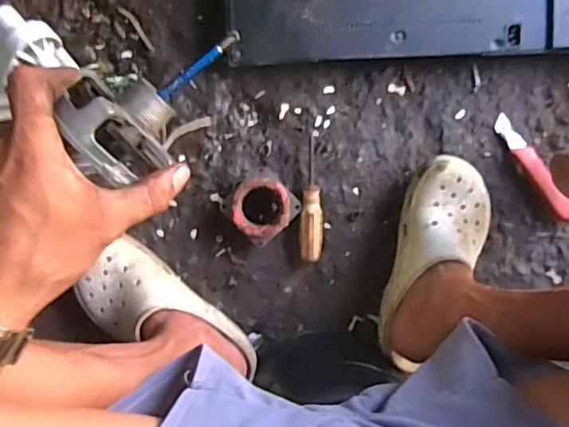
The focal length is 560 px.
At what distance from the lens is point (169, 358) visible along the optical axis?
585 mm

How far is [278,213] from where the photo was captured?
0.70 metres

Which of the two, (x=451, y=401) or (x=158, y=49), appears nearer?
(x=451, y=401)

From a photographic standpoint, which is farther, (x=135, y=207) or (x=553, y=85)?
(x=553, y=85)

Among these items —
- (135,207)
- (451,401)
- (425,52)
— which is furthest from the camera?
(425,52)

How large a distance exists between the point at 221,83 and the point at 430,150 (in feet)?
0.91

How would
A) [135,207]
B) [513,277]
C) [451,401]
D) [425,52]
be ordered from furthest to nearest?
[513,277] → [425,52] → [451,401] → [135,207]

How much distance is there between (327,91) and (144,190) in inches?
16.91

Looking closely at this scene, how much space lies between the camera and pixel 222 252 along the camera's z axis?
2.353 ft

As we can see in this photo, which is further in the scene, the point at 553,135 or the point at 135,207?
the point at 553,135

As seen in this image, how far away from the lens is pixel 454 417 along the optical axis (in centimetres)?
45.6

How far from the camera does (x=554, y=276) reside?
2.393 ft

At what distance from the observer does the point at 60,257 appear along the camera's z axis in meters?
0.30

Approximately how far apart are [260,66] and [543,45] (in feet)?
1.11

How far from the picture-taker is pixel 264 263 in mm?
722

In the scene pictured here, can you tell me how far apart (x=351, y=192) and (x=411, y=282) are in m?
0.14

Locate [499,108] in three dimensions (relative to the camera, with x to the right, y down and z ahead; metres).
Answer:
(0.274, -0.133, 0.713)

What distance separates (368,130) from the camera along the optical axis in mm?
710

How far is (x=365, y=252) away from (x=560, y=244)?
25.3cm

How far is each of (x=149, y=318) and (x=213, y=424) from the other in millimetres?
198

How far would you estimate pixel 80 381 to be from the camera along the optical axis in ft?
1.58

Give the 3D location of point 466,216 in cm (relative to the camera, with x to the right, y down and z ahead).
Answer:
(21.9, 0.3, 67.4)

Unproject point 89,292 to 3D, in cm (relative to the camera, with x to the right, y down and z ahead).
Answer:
(-23.5, 9.6, 67.7)
